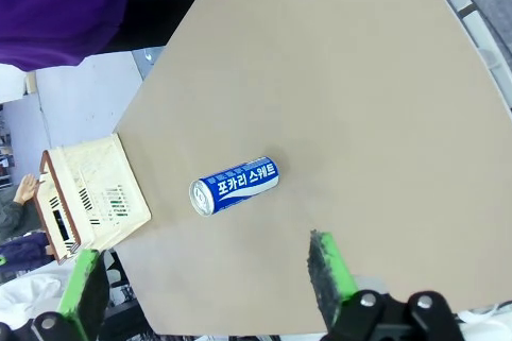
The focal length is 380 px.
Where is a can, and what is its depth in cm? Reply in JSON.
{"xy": [221, 190], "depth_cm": 50.8}
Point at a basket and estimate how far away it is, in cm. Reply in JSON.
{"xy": [89, 201], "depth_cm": 89.2}
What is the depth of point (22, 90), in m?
4.842
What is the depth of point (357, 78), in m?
0.438
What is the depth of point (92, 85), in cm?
308.0
